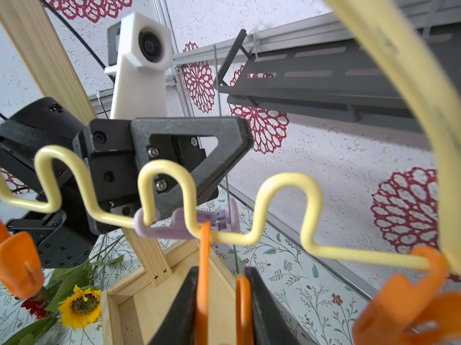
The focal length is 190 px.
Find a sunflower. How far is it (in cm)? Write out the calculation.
Pixel: (79, 308)
Edges: (79, 287), (79, 327)
Span in the image = 327 - 287 = 40 px
Actual span: about 8.1 cm
Depth = focal length * actual span / span in the image = 190 * 8.1 / 40 = 38.5 cm
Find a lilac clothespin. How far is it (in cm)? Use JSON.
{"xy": [220, 216], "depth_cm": 11.9}
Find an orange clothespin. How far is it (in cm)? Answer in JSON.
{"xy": [245, 328], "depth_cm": 7.0}
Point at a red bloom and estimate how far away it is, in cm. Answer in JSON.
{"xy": [406, 195], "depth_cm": 28.5}
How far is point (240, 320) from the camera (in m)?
0.072
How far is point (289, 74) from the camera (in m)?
0.287
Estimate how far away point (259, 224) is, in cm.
9.2
